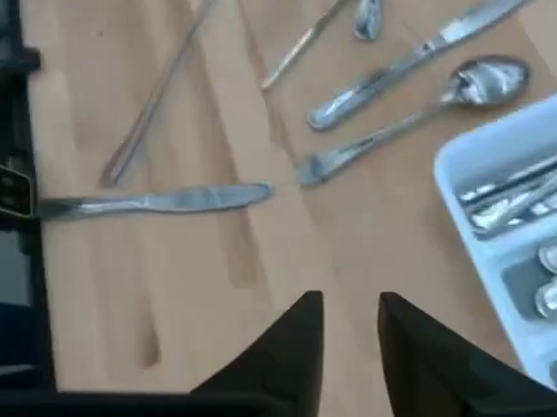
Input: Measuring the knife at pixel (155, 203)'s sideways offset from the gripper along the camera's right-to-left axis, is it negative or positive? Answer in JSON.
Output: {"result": "positive"}
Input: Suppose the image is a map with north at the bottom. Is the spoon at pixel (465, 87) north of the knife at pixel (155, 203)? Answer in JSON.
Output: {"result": "no"}
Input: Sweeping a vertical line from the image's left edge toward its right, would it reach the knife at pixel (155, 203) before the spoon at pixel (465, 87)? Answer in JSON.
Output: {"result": "yes"}
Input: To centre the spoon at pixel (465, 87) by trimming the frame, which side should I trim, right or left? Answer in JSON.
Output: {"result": "left"}
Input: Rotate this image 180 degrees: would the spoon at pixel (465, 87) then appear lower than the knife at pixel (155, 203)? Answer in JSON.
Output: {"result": "yes"}
